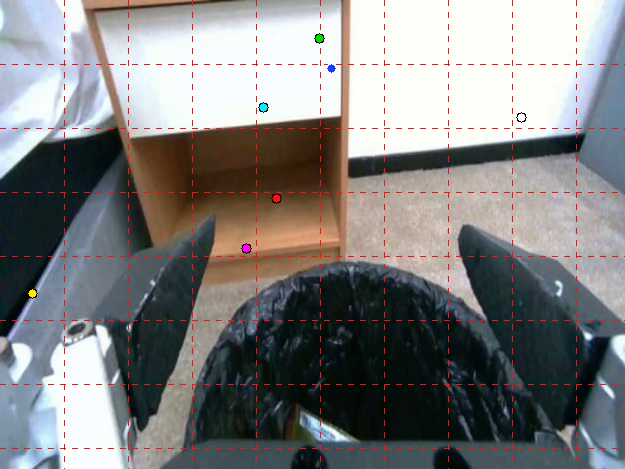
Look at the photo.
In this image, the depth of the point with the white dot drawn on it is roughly 0.994 metres.
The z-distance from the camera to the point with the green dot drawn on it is 0.502 metres.
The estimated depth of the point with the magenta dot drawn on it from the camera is 0.698 metres.
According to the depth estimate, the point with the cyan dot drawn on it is 0.556 metres from the camera.
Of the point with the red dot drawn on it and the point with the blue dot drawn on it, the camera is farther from the point with the red dot drawn on it.
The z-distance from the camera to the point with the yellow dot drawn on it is 0.452 metres.
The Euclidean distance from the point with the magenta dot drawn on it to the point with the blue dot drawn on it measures 0.335 metres.
